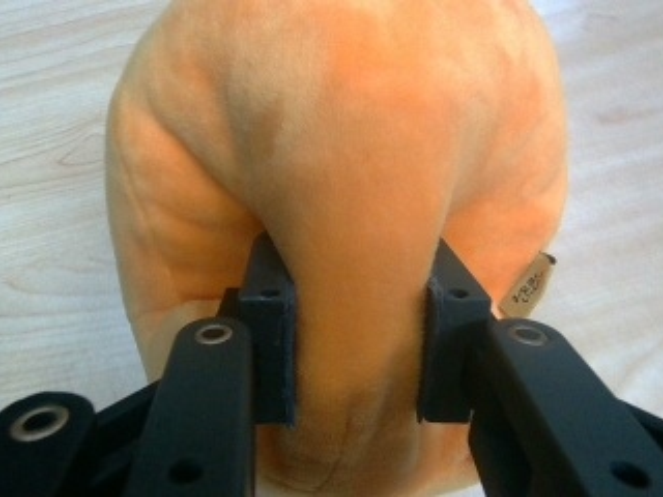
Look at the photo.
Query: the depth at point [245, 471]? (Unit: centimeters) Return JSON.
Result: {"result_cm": 4.9}
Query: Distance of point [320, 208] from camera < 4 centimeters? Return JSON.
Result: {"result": false}
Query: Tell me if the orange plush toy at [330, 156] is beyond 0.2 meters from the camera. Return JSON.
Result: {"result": false}
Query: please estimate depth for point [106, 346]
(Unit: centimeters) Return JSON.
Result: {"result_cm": 15.8}
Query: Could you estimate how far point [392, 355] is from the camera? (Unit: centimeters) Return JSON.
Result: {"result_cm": 8.5}
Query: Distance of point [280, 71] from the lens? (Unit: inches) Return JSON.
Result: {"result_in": 3.1}
